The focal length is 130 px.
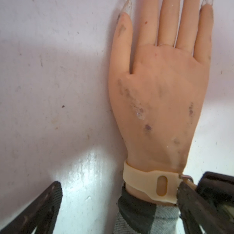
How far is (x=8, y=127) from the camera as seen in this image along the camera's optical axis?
0.081 metres

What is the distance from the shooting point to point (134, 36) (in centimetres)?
12.1

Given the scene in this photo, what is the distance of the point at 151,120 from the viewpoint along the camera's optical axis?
0.359ft

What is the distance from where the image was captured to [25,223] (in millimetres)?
61

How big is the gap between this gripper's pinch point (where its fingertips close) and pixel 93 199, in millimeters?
41

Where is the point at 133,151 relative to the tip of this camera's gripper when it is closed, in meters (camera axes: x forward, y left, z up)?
(0.022, -0.015, 0.020)

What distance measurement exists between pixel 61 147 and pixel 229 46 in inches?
13.81

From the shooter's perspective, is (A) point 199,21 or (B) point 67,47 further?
(A) point 199,21

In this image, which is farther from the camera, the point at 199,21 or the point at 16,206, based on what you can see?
the point at 199,21

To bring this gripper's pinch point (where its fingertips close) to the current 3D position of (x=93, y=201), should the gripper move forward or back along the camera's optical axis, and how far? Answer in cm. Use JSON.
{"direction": "forward", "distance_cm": 2.7}

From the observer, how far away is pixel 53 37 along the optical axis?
0.087 meters

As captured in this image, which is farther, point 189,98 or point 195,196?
point 189,98

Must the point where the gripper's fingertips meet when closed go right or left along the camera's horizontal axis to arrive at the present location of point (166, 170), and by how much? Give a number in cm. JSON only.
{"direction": "right", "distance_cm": 4.3}

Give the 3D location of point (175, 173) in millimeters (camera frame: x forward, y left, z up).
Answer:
(115, -51, -46)

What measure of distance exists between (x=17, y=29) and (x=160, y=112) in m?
0.112

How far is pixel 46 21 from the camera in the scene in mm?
84

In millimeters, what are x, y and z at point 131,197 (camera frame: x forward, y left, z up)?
(120, -13, -69)

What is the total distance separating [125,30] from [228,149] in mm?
368

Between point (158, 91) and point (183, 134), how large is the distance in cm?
4.4

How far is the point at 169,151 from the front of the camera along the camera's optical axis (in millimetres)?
114

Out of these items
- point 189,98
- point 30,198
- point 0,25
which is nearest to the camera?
point 0,25

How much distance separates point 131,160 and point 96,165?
32 millimetres

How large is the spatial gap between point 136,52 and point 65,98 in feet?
0.236

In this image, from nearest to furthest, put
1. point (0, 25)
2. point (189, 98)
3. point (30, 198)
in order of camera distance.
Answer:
point (0, 25), point (30, 198), point (189, 98)

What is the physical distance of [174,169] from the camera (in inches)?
4.60

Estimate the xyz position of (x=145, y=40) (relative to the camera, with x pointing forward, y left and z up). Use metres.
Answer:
(0.114, -0.026, 0.063)

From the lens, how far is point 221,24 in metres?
0.232
